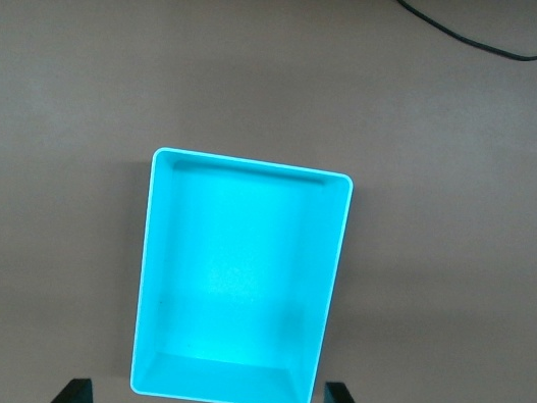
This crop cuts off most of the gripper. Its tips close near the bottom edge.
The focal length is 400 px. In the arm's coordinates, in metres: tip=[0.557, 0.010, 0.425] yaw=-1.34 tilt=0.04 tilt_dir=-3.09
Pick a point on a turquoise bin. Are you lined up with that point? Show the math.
Turquoise bin: at (246, 234)
Where the gripper would land: (229, 242)
Error right in the image ~ 0.023 m
Error up in the image ~ 0.011 m
Image right, in the arm's axes = (cos(yaw), sin(yaw)) = (cos(-1.34), sin(-1.34)) = (0.229, -0.973)
Image up, in the arm's axes = (-sin(yaw), cos(yaw)) = (0.973, 0.229)
Move = error right * image right + error up * image up = 0.023 * (0.229, -0.973) + 0.011 * (0.973, 0.229) = (0.016, -0.020) m
Target = tip + move = (0.557, 0.010) + (0.016, -0.020) = (0.573, -0.010) m
Length of the move = sqrt(0.016**2 + (-0.020)**2) = 0.026 m
Lined up (within 0.02 m)? 0.026 >= 0.02, so no
